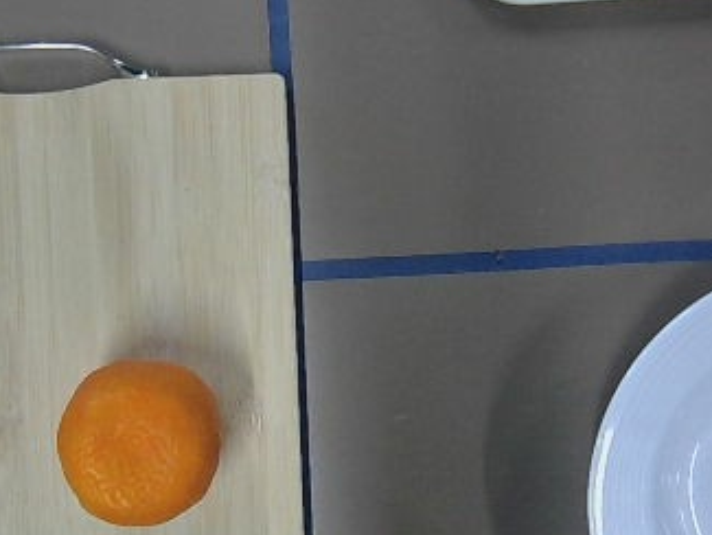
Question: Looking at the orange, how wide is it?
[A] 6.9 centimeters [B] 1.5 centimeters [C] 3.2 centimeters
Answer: A

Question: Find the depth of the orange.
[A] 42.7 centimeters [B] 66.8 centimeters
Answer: A

